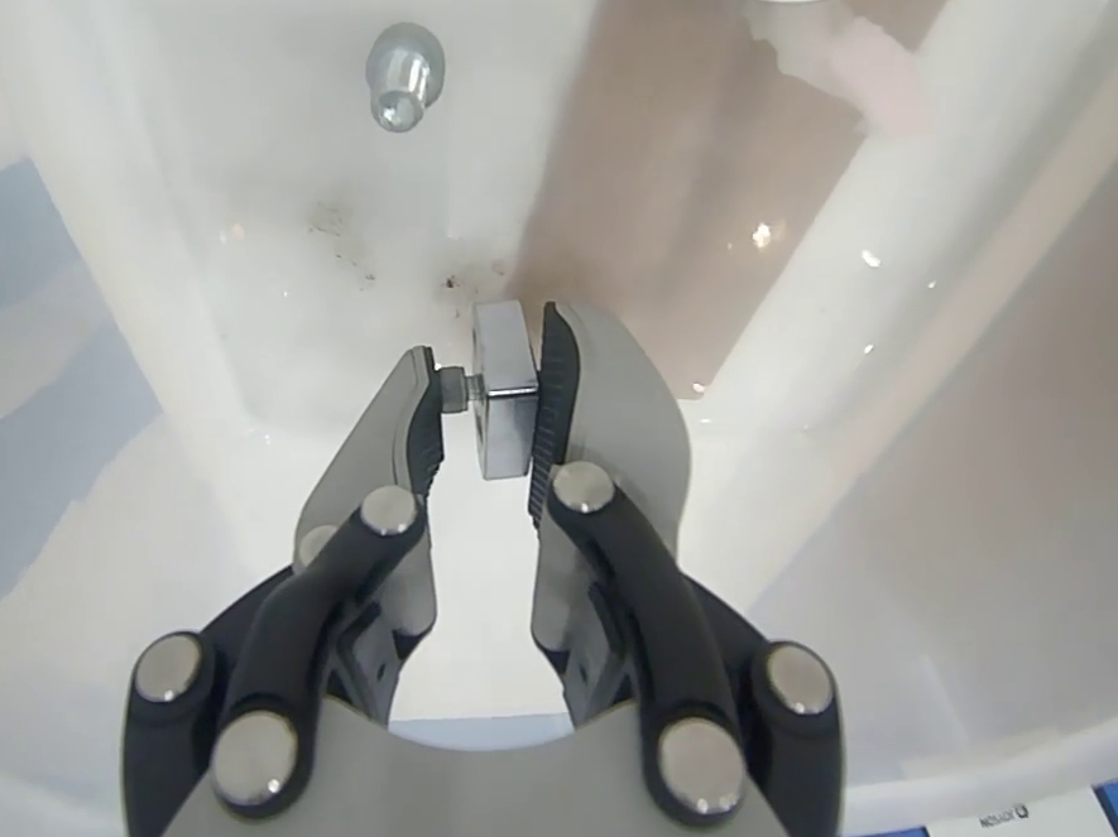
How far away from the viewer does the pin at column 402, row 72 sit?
about 98 mm
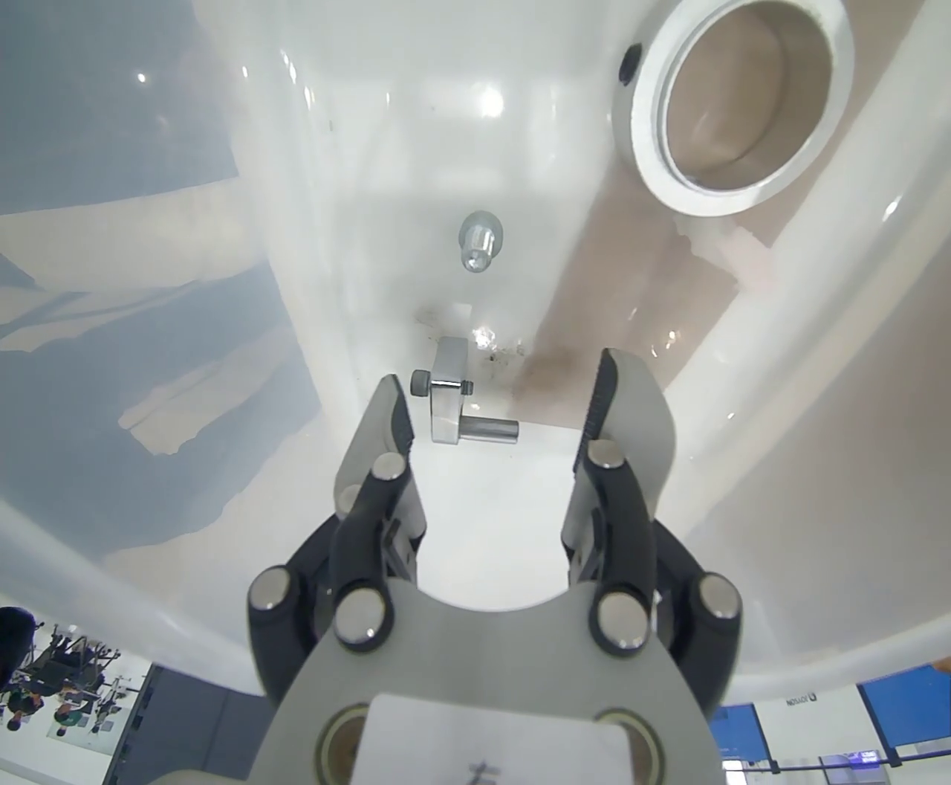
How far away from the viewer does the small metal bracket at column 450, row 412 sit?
about 116 mm
